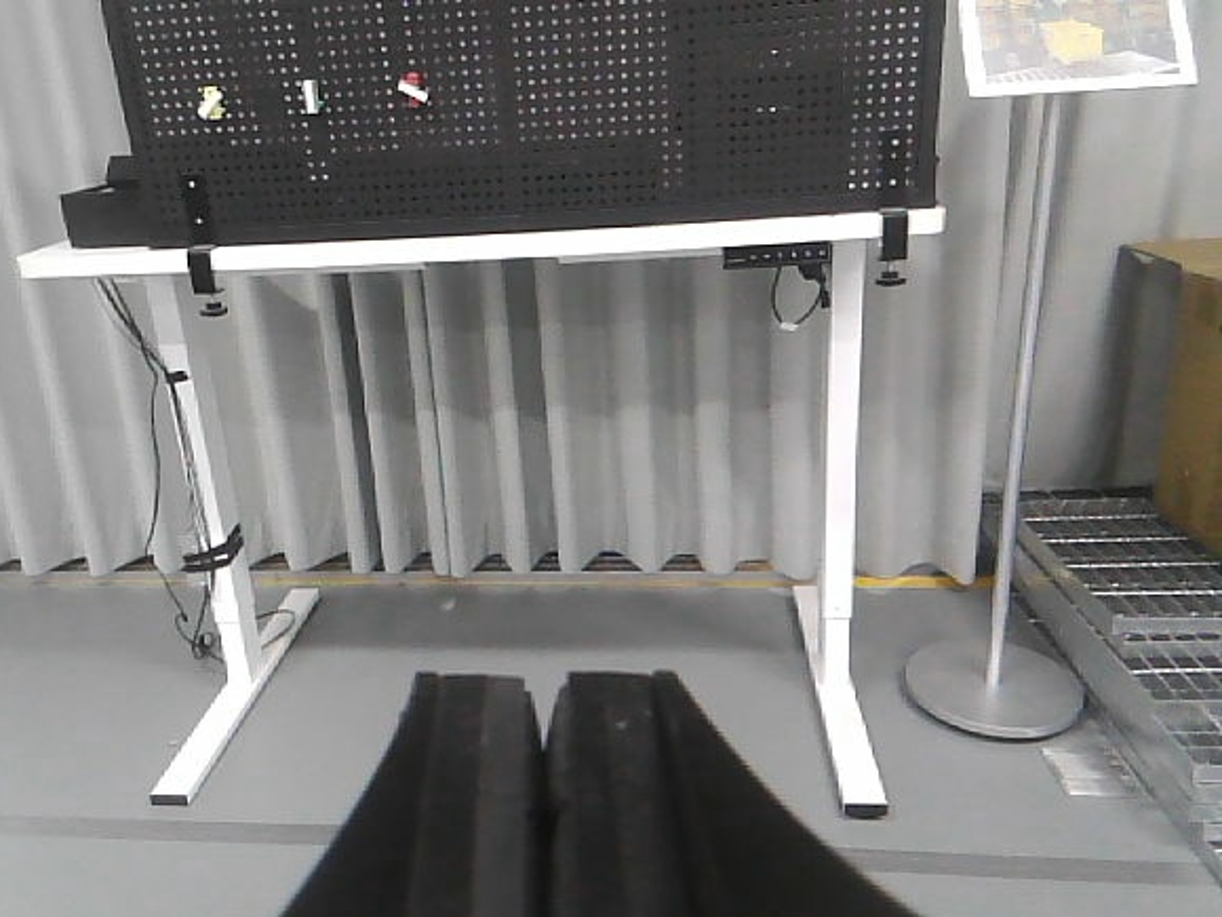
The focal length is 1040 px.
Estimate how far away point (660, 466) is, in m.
2.14
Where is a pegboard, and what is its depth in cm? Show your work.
Position in the image: (508, 127)
Edges: (125, 124), (936, 124)
Size in the image = 936 - 125 = 811 px
Real size ≈ 98.3 cm
Depth = focal length * real size / size in the image = 1040 * 98.3 / 811 = 126.1 cm
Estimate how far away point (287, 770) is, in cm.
169.0
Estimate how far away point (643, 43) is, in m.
1.22
